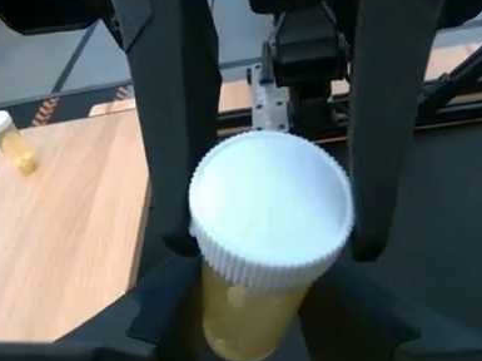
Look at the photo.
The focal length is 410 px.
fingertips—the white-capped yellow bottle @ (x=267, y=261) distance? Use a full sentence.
The white-capped yellow bottle @ (x=267, y=261) sits 5.3cm from the gripper's fingertips.
